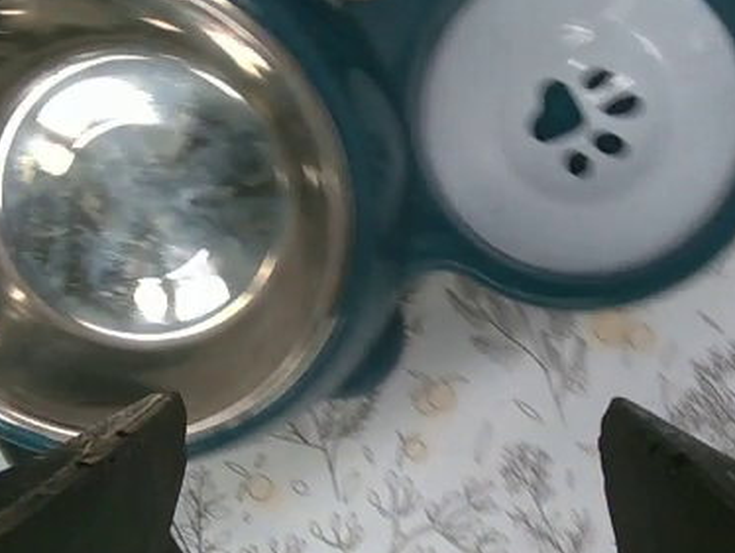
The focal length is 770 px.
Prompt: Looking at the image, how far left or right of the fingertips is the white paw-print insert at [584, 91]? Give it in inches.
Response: Right: 2.2in.

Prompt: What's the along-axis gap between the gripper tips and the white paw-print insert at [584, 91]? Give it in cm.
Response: 11.4cm.

